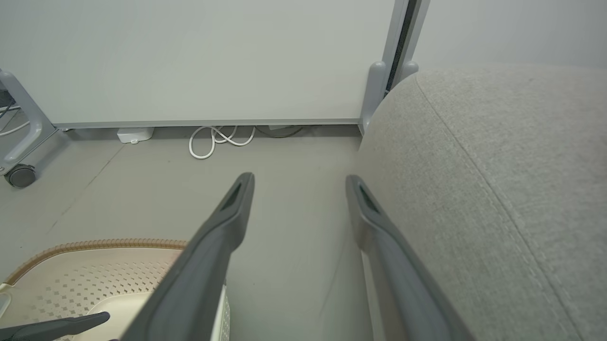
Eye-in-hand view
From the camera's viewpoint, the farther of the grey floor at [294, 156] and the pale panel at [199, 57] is the grey floor.
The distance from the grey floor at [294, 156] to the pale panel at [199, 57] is 34.7 cm.
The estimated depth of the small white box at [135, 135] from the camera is 70.9 cm.
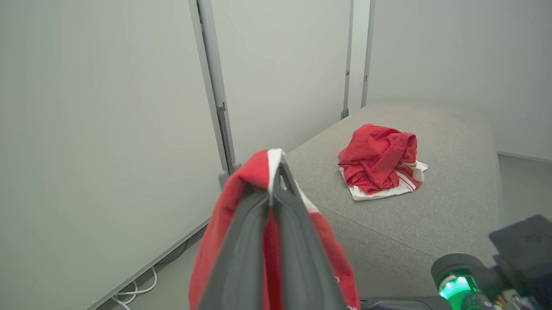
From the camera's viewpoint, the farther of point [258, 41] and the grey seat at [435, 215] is point [258, 41].
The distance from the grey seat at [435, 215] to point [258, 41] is 79.1 cm.
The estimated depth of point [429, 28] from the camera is 108.8 cm.
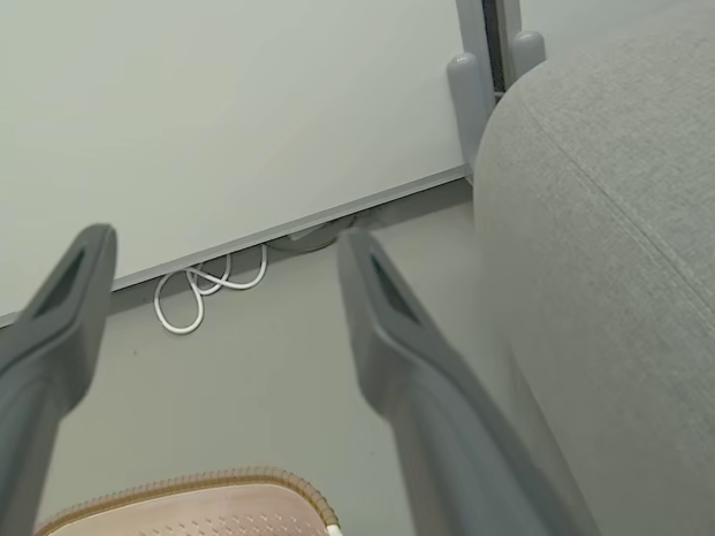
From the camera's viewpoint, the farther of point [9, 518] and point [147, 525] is point [147, 525].
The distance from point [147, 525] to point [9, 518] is 49.5 cm.
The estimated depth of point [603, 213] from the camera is 33.8 cm.
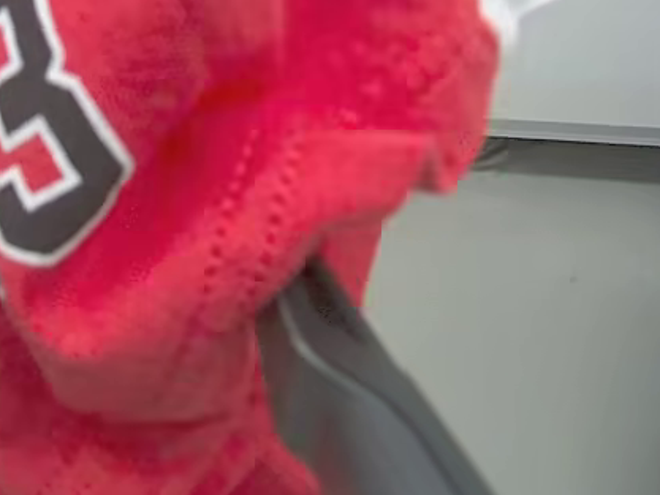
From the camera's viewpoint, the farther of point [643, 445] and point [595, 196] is point [595, 196].
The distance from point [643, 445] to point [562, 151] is 34.5 cm.
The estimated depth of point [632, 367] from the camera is 70.6 cm.
